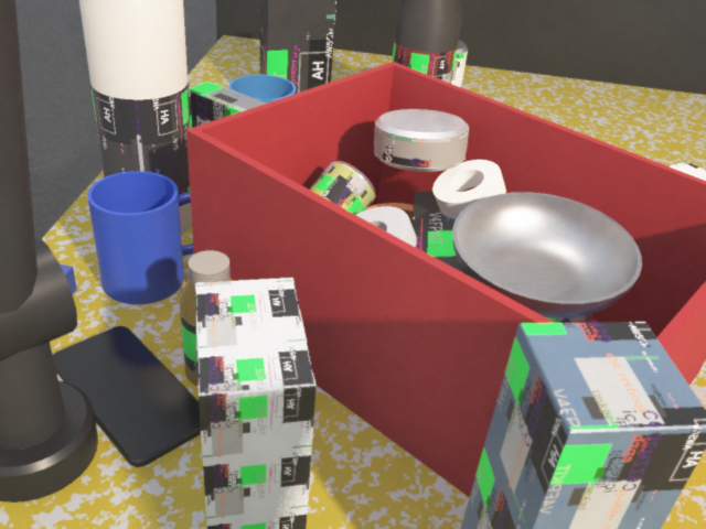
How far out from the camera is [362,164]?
2.480ft

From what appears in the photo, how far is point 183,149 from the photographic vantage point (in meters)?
0.696

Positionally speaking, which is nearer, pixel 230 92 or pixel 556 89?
pixel 230 92

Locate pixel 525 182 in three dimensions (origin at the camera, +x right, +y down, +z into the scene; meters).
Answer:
(0.163, -0.077, 0.669)

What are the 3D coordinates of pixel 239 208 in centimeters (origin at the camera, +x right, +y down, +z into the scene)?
(-8.8, -4.4, 55.6)

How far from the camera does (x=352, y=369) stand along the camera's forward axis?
54.0 cm

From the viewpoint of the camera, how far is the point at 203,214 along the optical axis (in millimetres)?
595

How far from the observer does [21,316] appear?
407 millimetres

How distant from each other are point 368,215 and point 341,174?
65 mm

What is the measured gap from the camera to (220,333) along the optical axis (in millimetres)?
404

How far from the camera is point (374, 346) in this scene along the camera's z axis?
0.510m

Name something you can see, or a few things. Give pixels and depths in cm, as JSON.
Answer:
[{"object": "bowl", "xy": [546, 252], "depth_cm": 58.3}, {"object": "box", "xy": [254, 403], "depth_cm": 37.6}, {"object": "phone", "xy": [131, 395], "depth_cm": 54.7}, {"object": "mug", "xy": [138, 238], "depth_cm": 60.6}]

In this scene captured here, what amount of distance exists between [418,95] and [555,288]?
26.6 cm

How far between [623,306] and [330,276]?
0.300 m

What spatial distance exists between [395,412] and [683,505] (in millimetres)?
218

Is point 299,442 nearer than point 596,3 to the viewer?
Yes

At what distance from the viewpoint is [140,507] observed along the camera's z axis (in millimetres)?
478
